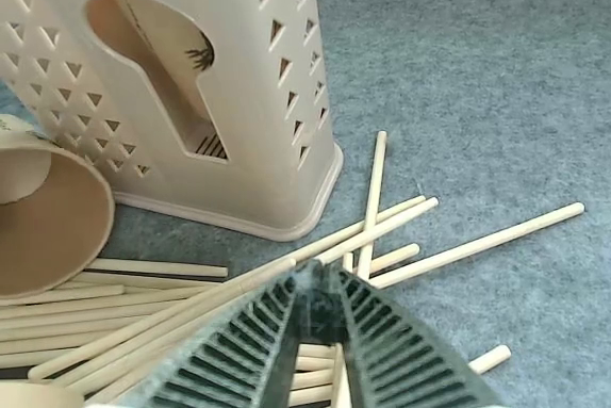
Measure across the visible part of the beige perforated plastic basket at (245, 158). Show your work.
True size ≈ 13.9 cm
Edge pixels: (9, 83), (326, 83)
Size in pixels = 326 − 9 = 317 px
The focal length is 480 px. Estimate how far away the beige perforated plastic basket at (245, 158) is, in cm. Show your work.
Distance from the camera = focal length × true size ÷ size in pixels = 480 × 13.9 ÷ 317 = 21.0 cm
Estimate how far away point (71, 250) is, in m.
0.235
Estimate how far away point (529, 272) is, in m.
0.223
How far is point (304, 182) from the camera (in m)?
0.231
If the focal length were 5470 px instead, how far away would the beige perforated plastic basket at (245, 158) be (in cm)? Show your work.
Distance from the camera = focal length × true size ÷ size in pixels = 5470 × 13.9 ÷ 317 = 239.9 cm
